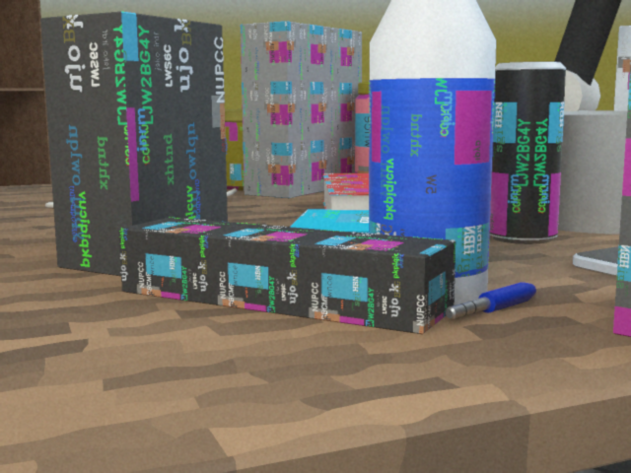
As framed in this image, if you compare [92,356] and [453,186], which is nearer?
[92,356]

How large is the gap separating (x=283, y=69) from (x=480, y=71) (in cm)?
46.1

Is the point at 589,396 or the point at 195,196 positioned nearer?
the point at 589,396

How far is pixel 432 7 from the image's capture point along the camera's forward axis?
0.388 m

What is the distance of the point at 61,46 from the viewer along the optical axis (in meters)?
0.473

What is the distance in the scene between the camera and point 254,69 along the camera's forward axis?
2.781 feet

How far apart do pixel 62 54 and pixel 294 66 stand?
393 mm

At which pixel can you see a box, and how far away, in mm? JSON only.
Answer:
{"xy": [131, 128], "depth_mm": 461}

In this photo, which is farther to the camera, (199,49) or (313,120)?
(313,120)

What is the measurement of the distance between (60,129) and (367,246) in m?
0.229

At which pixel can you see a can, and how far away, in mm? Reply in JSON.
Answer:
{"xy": [526, 152], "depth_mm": 560}

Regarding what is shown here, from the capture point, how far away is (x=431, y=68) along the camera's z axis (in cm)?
38.6

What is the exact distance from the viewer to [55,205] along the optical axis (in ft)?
1.634

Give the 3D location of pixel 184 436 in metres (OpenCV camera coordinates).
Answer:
(-0.043, 0.066, 0.252)

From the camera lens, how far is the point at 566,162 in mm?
622

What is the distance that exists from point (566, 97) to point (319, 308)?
1.999 ft

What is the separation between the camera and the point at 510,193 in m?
0.571

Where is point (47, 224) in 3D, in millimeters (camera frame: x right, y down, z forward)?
(-240, -11, 686)

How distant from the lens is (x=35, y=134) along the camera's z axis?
67.67 inches
